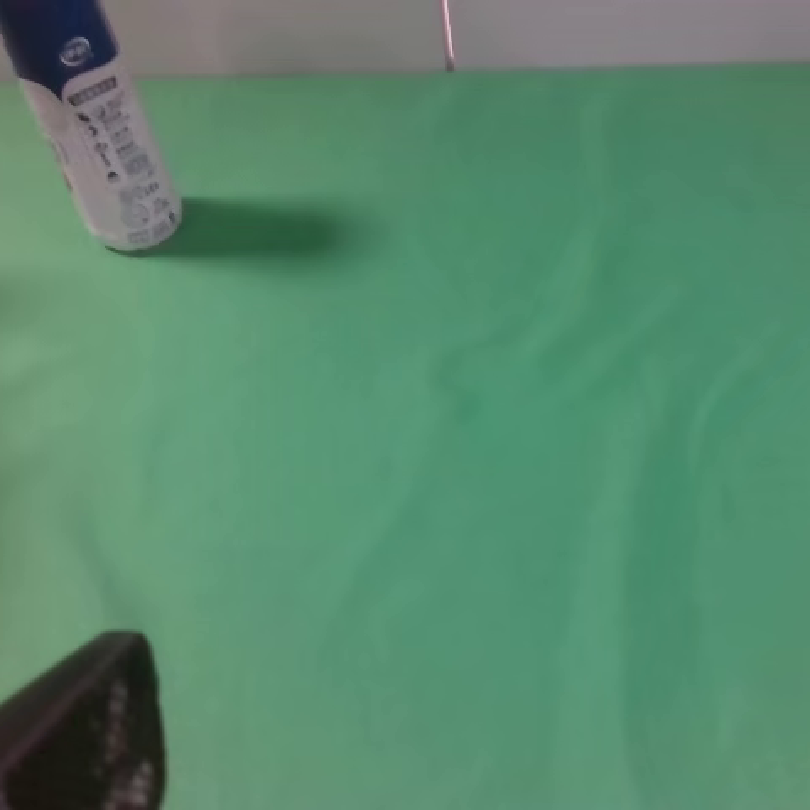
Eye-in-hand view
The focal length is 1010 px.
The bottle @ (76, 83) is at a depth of 470 mm.
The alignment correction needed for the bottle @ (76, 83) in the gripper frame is 200 mm to the left and 33 mm up.
